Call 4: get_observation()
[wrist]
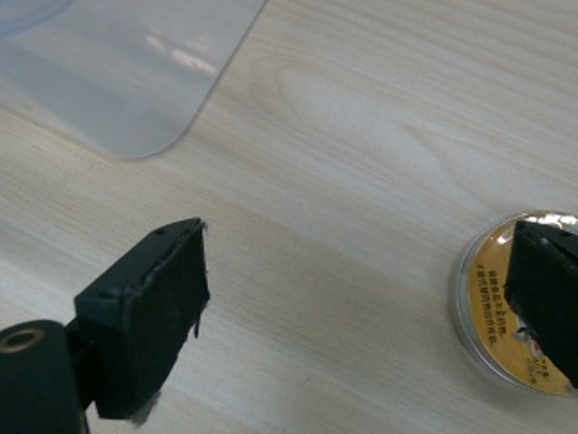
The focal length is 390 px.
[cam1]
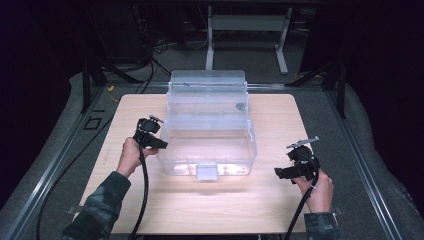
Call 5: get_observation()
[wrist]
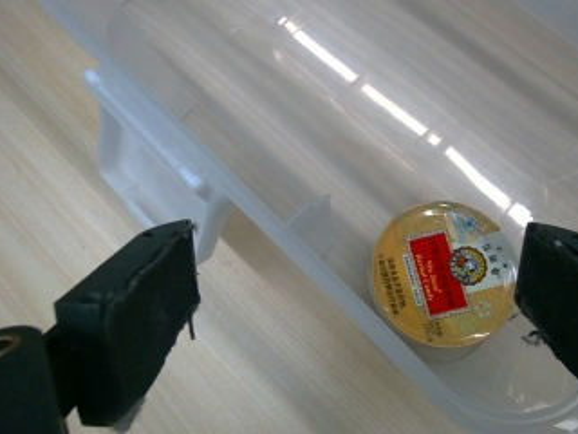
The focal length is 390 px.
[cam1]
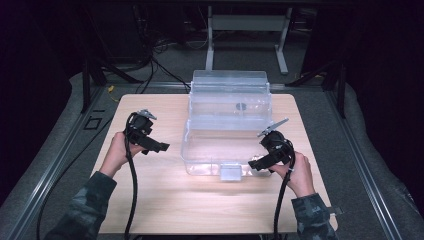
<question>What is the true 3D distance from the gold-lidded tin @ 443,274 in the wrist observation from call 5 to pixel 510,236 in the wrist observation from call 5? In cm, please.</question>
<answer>Approximately 5.8 cm.</answer>
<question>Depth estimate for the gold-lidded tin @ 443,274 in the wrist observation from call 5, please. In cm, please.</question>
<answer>17.9 cm from the camera.</answer>
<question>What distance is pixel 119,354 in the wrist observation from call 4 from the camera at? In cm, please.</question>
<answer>About 6.7 cm from the camera.</answer>
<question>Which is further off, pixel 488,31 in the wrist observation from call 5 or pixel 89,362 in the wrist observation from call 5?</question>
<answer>It's pixel 488,31 in the wrist observation from call 5.</answer>
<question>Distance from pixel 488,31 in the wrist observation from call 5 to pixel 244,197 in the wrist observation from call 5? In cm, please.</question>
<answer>18.2 cm or so.</answer>
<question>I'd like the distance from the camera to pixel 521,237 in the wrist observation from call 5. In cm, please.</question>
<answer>Somewhere near 20.4 cm.</answer>
